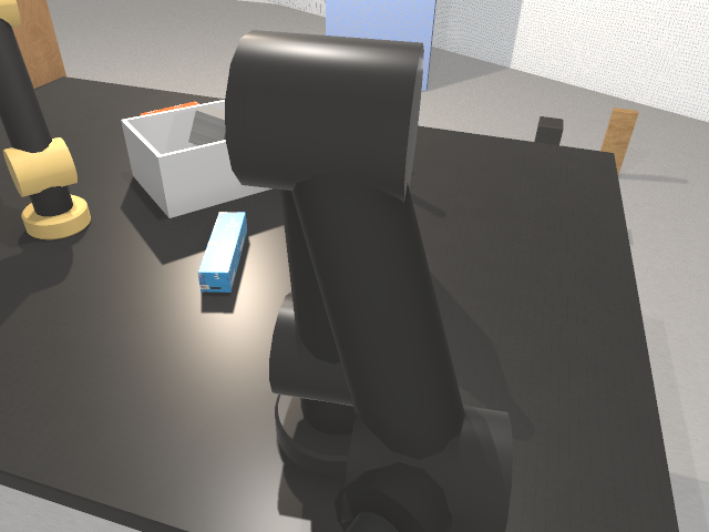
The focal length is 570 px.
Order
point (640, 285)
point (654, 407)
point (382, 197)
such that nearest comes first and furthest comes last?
point (382, 197) → point (654, 407) → point (640, 285)

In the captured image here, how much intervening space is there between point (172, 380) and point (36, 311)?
26.0 cm

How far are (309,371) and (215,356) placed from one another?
0.249 m

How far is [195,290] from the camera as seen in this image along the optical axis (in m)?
0.868

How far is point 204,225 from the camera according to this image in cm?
102.0

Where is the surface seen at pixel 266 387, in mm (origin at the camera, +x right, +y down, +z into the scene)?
(-110, 152, 715)

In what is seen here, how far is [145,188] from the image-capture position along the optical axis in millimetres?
1113

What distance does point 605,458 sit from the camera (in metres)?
0.644

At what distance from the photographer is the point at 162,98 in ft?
5.048

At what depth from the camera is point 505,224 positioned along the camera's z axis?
1053mm

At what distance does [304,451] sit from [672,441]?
1.214 m

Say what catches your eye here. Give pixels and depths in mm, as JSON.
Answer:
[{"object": "box", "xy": [223, 253], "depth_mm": 885}, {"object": "block", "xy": [207, 126], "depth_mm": 1048}]

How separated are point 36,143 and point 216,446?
59.3 centimetres

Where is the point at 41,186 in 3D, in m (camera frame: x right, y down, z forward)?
(-0.507, -0.128, 0.923)

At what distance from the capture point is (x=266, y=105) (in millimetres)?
360

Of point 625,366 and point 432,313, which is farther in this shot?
point 625,366

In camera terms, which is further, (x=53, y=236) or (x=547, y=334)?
(x=53, y=236)

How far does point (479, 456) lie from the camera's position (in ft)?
1.367
